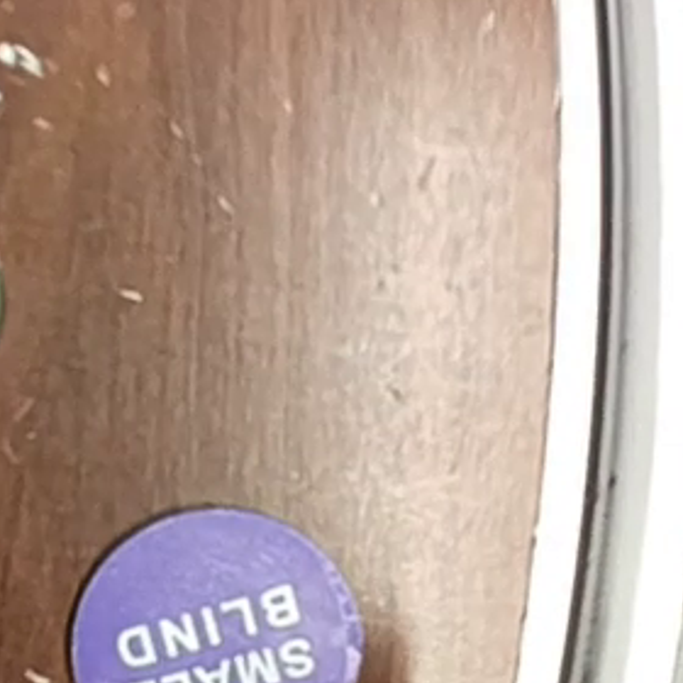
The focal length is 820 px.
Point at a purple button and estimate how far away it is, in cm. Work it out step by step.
Pixel: (218, 623)
Endpoints: (74, 647), (362, 647)
Span in the image = 362 - 74 = 288 px
Actual span ~ 4.7 cm
Distance = focal length * actual span / span in the image = 820 * 4.7 / 288 = 13.4 cm
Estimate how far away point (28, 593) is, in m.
0.127
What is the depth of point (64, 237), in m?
0.130
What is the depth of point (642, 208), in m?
0.139
